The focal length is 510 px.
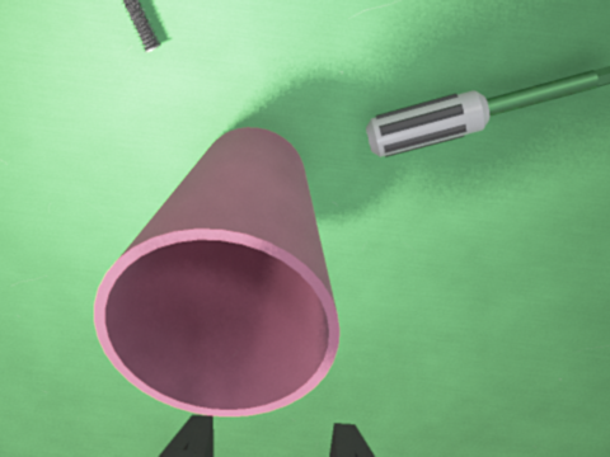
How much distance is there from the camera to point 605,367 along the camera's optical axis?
290 millimetres

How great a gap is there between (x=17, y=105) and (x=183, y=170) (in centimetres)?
7.5

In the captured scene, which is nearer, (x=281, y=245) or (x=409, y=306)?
(x=281, y=245)

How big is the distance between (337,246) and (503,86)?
10.2 cm

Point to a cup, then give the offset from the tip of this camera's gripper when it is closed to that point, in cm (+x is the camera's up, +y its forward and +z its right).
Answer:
[221, 293], offset (2.1, 8.9, -2.6)

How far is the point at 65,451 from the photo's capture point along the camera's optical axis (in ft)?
1.100

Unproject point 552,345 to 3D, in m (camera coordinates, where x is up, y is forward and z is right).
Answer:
(-0.065, 0.282, 0.135)

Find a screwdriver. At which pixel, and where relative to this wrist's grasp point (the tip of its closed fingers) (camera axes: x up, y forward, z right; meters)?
(470, 112), offset (0.092, 0.091, 0.071)

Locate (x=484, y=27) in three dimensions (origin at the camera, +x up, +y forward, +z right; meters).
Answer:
(0.078, 0.198, 0.070)

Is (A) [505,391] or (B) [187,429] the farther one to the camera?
(A) [505,391]

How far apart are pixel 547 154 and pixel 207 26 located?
15.4 cm

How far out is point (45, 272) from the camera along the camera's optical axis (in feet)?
0.853

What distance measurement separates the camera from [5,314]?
0.275 m

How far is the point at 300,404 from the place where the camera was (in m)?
0.309

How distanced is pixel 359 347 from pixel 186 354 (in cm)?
13.7

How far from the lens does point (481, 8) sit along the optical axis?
195 millimetres

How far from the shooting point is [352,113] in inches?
8.51

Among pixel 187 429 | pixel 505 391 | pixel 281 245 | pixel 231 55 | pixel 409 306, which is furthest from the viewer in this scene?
pixel 505 391

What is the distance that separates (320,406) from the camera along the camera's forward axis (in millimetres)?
310
